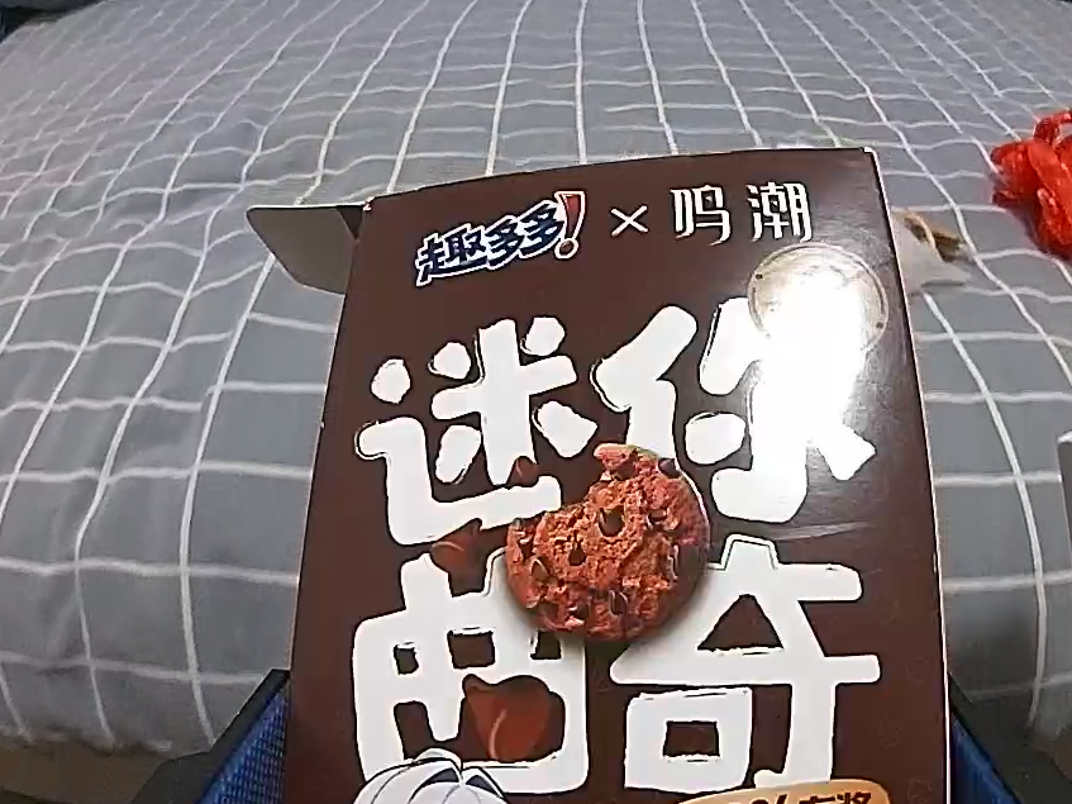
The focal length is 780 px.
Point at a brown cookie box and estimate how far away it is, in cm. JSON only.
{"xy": [608, 603], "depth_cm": 9.9}
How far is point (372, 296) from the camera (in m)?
0.122
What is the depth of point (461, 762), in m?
0.095
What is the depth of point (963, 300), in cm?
31.7
